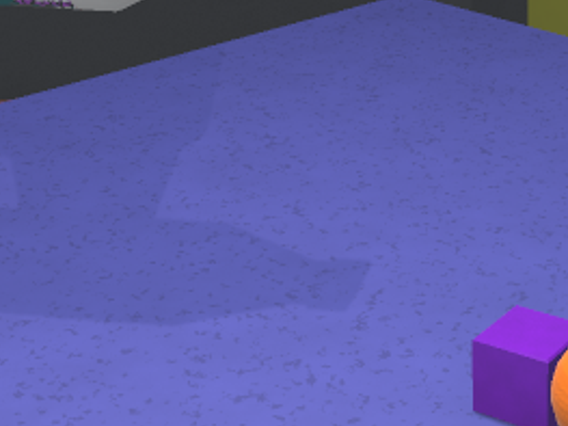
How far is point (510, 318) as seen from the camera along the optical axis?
82.6cm

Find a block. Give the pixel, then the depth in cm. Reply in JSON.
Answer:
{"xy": [521, 366], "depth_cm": 79.3}

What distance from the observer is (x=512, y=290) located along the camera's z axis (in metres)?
0.96

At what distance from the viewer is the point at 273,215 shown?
110.2cm

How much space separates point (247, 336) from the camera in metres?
0.93
